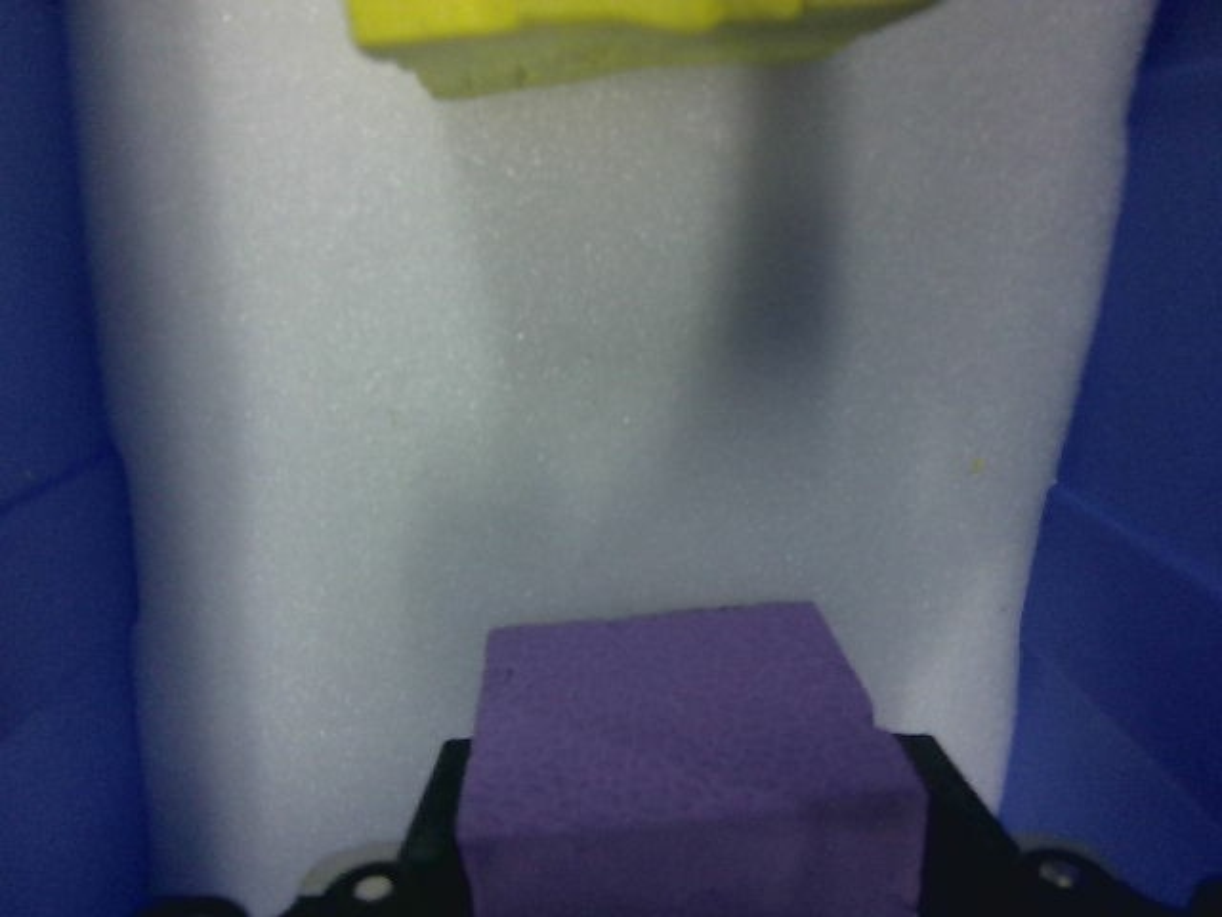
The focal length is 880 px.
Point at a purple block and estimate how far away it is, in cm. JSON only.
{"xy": [684, 763], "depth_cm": 12.7}
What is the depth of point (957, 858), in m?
0.118
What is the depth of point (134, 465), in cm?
16.1
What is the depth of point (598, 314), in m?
0.156
